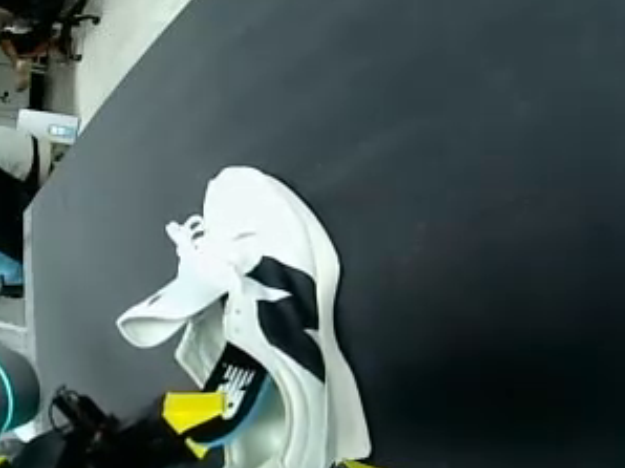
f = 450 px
Verify: pixel (403,254) has smaller depth from the camera than pixel (179,181). (Y/N)
Answer: Y
quick q: pixel (496,248) under 6 inches from the cam? (Y/N)
Answer: N
How far away does pixel (225,441) sit from the point where this was shot?
Answer: Approximately 10.8 inches
In this photo, does pixel (133,431) lie less than 20 inches from the point the shot was taken from? (Y/N)
Answer: Y
